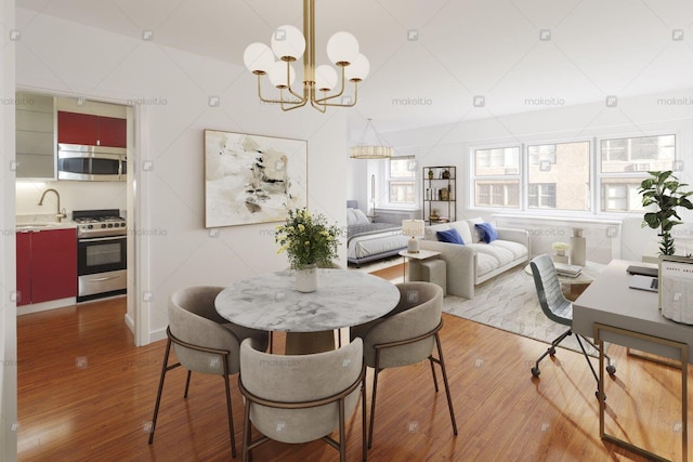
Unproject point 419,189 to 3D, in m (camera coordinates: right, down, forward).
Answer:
(1.63, -0.92, 8.14)

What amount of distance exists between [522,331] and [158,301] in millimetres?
3441

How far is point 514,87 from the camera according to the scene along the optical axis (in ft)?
15.4

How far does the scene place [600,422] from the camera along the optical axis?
2.00 meters

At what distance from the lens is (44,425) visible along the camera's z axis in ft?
7.07

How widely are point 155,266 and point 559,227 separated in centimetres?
590

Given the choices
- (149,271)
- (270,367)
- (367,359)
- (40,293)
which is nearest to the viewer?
(270,367)

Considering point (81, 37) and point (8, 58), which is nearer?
point (8, 58)

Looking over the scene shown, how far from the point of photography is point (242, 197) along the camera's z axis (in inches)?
149

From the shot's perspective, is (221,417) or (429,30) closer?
(221,417)

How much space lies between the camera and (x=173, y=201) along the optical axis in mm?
3357

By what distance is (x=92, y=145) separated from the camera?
457 centimetres

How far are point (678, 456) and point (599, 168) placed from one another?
16.9 feet

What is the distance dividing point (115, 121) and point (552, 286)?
5.33 m

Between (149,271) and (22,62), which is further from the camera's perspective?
(149,271)

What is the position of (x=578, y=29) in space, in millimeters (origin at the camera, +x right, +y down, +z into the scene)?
(1937, -1680, 3039)

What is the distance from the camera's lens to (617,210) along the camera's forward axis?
5.80 metres

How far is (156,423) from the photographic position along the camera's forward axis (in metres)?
2.18

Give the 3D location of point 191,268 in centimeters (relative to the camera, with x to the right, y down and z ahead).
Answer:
(-150, 37, 352)

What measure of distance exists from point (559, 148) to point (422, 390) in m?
5.52

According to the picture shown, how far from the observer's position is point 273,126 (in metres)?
4.04

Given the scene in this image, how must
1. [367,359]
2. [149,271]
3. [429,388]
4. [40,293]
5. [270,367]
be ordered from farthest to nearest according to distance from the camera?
[40,293] > [149,271] > [429,388] > [367,359] > [270,367]

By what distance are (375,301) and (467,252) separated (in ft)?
8.80
